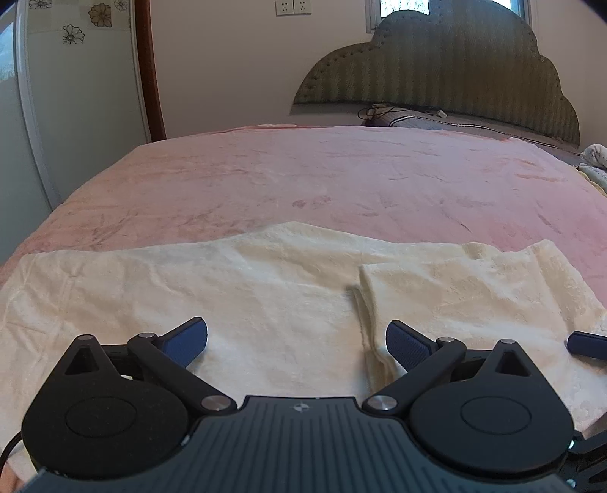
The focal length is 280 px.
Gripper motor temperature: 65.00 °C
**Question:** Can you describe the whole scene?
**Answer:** The view shows a bedroom with a large bed seen from a gripper whose dark parts fill the bottom of the photo. A pale cloth, partly folded over on the right, lies on the pink bed cover. Behind it are a wall with switches or sockets, a headboard, part of a window and a frosted panel with flower designs on the left.

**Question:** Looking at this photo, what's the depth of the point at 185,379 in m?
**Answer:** 0.07 meters

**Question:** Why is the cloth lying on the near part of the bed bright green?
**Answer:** The cloth on the near part of the bed is not green; it is cream-coloured.

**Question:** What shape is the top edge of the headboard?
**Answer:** Scalloped, like a cloud

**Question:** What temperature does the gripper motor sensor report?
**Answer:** 65.00 °C

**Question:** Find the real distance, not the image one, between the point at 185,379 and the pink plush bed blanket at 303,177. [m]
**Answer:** 0.37 meters

